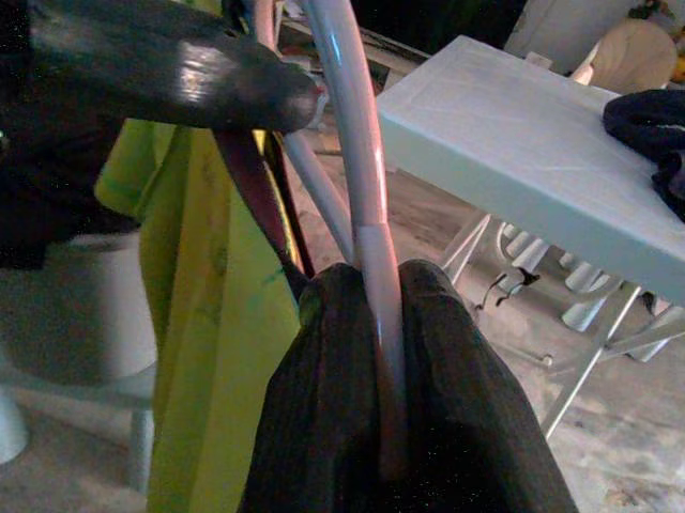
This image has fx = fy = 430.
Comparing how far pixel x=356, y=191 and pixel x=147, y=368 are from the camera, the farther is pixel x=147, y=368.
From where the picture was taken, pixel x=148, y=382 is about 624 millimetres away.
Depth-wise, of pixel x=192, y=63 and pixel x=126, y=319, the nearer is pixel x=192, y=63.
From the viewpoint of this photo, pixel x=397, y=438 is 67 millimetres away.
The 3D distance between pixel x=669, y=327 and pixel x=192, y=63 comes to 924 millimetres.
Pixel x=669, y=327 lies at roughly 761 millimetres from the camera.
